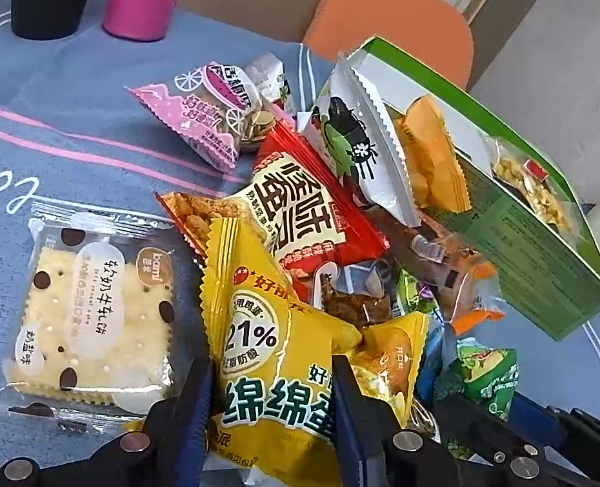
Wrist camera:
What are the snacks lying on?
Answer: A table with a blue cloth
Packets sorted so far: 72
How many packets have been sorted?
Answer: 72 packets
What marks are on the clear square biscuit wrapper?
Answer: Dark brown cow-like spots
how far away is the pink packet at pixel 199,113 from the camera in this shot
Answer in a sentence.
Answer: It's about 19.4 cm away.
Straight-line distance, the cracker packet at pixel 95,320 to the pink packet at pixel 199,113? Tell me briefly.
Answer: approx 11.9 cm
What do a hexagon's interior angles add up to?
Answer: The interior angles of a hexagon add up to 720 degrees.
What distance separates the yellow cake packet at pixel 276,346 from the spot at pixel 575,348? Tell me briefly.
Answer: About 33.3 cm apart.
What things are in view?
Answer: There are assorted wrapped snacks, an open green box, a blue tablecloth, an orange chair back, and the bottoms of a black and a pink container.
